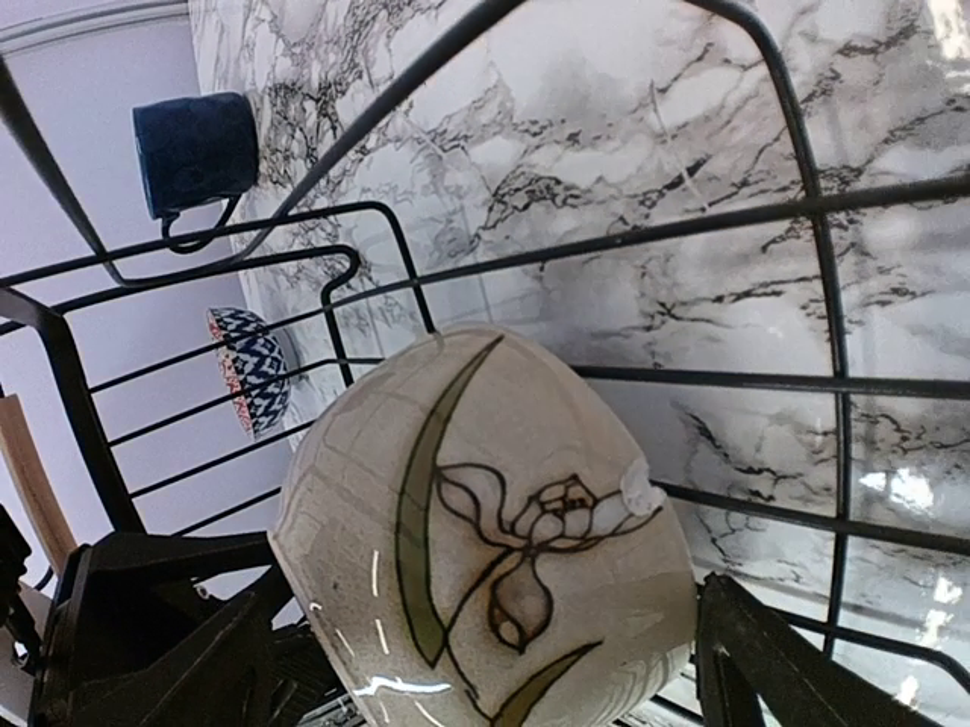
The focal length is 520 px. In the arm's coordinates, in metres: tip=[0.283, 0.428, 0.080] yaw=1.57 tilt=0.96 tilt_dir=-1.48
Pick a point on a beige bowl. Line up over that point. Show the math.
Beige bowl: pixel (476, 541)
Going straight down, the gripper lands at: (682, 483)
Error right in the picture ≈ -0.008 m
Error up in the picture ≈ 0.016 m, ignoring height (the point only appears below the landing spot because of the viewpoint)
Picture right, in the arm's axes = (cos(yaw), sin(yaw)) = (cos(1.57), sin(1.57)) = (0.001, 1.000)
Picture up, in the arm's axes = (-sin(yaw), cos(yaw)) = (-1.000, 0.001)
Move = error right × picture right + error up × picture up = -0.008 × (0.001, 1.000) + 0.016 × (-1.000, 0.001) = (-0.016, -0.008) m
Target = tip + move = (0.283, 0.428) + (-0.016, -0.008) = (0.267, 0.420) m
Distance to move = √((-0.016)² + (-0.008)²) = 0.018 m
Lined up to begin with (within 0.02 m)? 0.018 < 0.02, so yes
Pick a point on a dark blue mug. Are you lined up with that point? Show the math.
Dark blue mug: pixel (197, 143)
Going straight down, the gripper lands at: (682, 483)
Error right in the picture ≈ -0.345 m
Error up in the picture ≈ 0.069 m
Picture right, in the arm's axes = (cos(yaw), sin(yaw)) = (cos(1.57), sin(1.57)) = (0.001, 1.000)
Picture up, in the arm's axes = (-sin(yaw), cos(yaw)) = (-1.000, 0.001)
Move = error right × picture right + error up × picture up = -0.345 × (0.001, 1.000) + 0.069 × (-1.000, 0.001) = (-0.069, -0.345) m
Target = tip + move = (0.283, 0.428) + (-0.069, -0.345) = (0.214, 0.083) m
Distance to move = √((-0.069)² + (-0.345)²) = 0.352 m
Lined up (within 0.02 m)? 0.352 ≥ 0.02, so no
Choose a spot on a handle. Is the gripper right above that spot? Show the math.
Handle: pixel (28, 476)
Going straight down, the gripper lands at: (682, 483)
Error right in the picture ≈ -0.176 m
Error up in the picture ≈ -0.040 m
Picture right, in the arm's axes = (cos(yaw), sin(yaw)) = (cos(1.57), sin(1.57)) = (0.001, 1.000)
Picture up, in the arm's axes = (-sin(yaw), cos(yaw)) = (-1.000, 0.001)
Move = error right × picture right + error up × picture up = -0.176 × (0.001, 1.000) + (-0.040) × (-1.000, 0.001) = (0.040, -0.176) m
Target = tip + move = (0.283, 0.428) + (0.040, -0.176) = (0.323, 0.252) m
Distance to move = √(0.040² + (-0.176)²) = 0.180 m
Lined up (within 0.02 m)? 0.180 ≥ 0.02, so no
